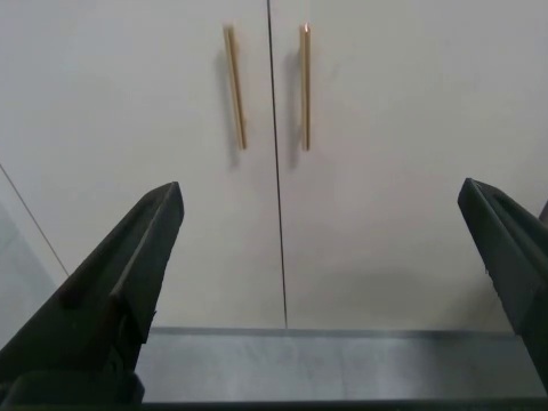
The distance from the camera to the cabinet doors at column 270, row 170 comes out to 521 mm.
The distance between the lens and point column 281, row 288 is 702 mm.
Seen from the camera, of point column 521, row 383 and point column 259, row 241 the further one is point column 521, row 383.
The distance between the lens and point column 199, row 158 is 512 mm.
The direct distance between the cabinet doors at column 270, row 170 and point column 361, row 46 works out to 199 mm.
